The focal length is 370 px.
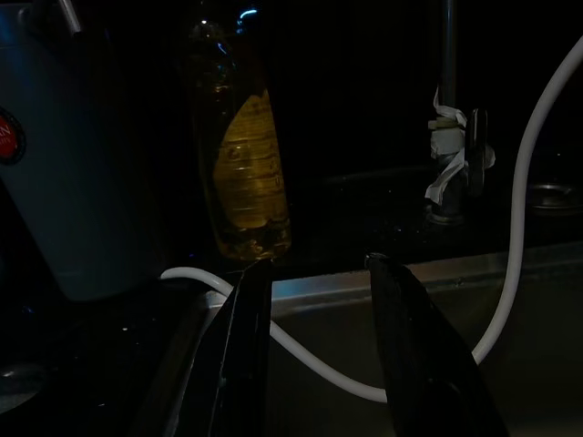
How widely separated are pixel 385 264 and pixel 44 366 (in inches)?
9.64

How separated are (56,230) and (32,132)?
81 mm

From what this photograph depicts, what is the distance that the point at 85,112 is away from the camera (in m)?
0.287

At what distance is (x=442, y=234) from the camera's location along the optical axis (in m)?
0.356

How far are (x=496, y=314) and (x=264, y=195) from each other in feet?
0.764

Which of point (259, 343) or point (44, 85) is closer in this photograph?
point (259, 343)

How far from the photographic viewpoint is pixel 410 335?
74 millimetres

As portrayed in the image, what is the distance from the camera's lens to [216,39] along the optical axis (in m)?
0.303

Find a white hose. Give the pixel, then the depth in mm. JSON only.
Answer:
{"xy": [517, 228], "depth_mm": 313}

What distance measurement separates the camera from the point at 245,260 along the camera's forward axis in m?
0.374

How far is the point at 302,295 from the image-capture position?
33.8 cm

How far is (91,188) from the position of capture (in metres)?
0.300

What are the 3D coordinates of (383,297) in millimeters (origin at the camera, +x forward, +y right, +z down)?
(94, 23, 22)

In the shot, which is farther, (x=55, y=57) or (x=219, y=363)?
(x=55, y=57)

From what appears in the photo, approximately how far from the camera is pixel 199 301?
1.108ft

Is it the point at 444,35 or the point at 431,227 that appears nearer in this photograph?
the point at 444,35

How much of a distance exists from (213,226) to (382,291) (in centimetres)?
29.9

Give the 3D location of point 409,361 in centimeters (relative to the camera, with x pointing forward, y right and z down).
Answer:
(7.3, 2.3, 3.0)
